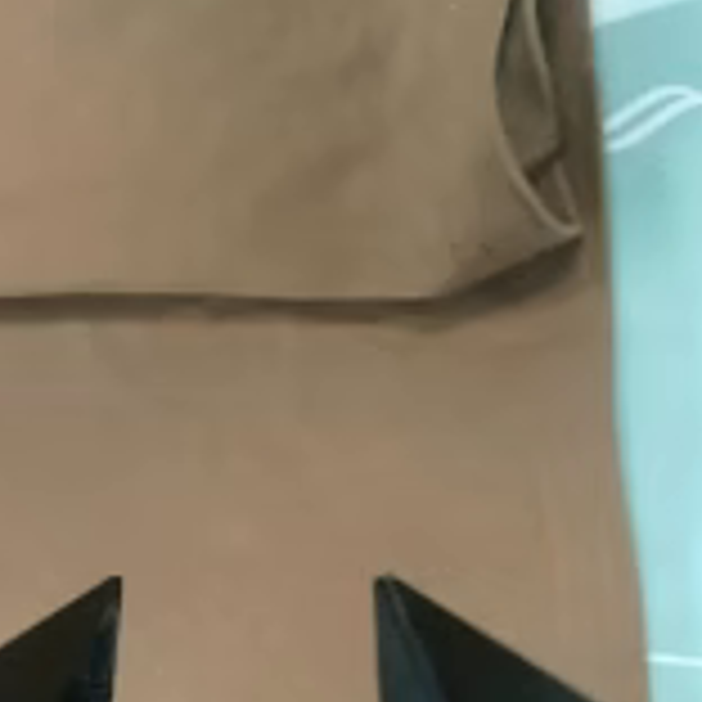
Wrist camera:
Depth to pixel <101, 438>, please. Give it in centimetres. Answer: Approximately 29.7 centimetres
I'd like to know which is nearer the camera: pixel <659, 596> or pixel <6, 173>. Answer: Pixel <659, 596>
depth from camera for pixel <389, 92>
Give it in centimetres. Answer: Approximately 23.8 centimetres
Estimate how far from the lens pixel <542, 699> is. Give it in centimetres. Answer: Approximately 14.1 centimetres
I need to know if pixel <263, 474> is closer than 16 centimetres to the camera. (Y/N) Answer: N
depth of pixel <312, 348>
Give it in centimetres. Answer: Approximately 26.2 centimetres
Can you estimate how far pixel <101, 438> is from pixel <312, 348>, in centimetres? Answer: Approximately 7.7 centimetres
